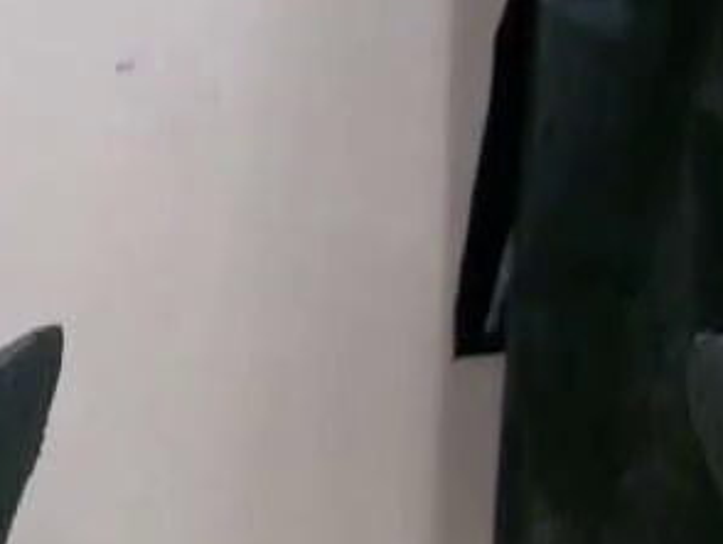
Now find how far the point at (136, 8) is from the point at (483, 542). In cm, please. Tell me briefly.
The point at (483, 542) and the point at (136, 8) are 25.5 cm apart.

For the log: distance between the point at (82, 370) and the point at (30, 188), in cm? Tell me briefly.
The point at (82, 370) and the point at (30, 188) sit about 6.6 cm from each other.

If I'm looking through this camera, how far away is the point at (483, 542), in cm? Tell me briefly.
The distance between the lens and the point at (483, 542) is 40.6 cm.

